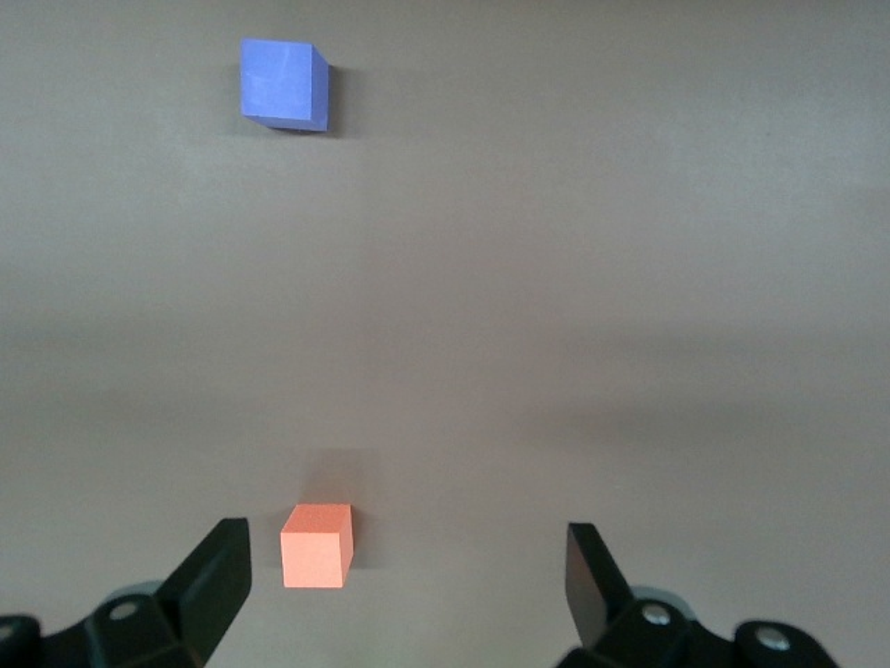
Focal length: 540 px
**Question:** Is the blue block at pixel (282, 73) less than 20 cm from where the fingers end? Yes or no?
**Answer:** no

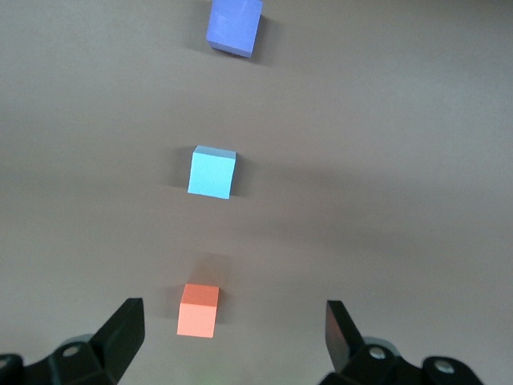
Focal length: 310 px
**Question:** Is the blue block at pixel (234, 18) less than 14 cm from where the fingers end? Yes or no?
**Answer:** no

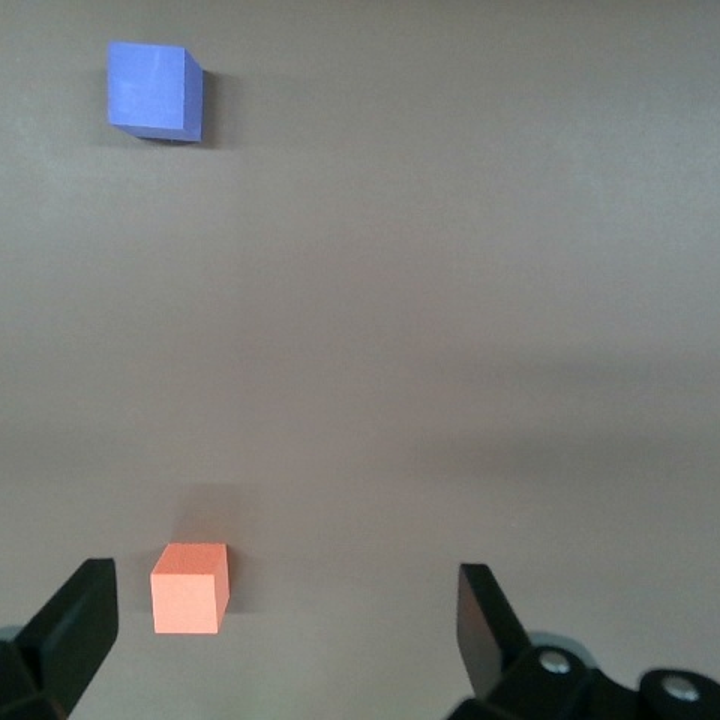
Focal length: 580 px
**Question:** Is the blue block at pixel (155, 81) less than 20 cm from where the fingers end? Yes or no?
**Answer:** no

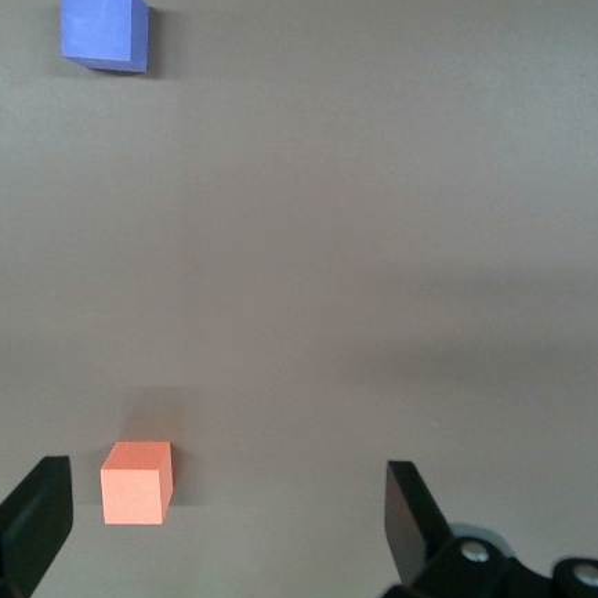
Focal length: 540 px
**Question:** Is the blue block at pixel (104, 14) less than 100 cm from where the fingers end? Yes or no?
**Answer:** yes

